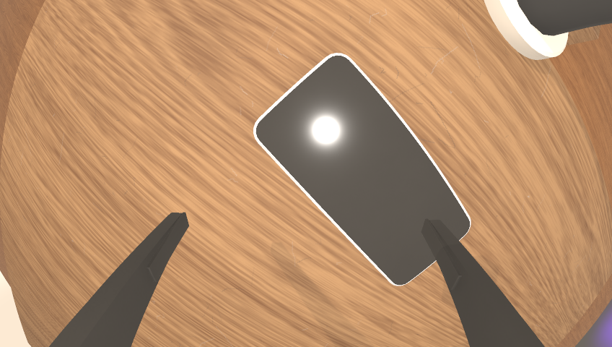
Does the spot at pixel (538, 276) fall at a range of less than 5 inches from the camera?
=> Nope
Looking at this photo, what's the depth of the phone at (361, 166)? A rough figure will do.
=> 6 inches
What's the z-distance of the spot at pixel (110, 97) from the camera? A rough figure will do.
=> 6 inches
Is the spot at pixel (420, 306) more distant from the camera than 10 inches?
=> Nope
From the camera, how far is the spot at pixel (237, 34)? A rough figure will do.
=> 5 inches
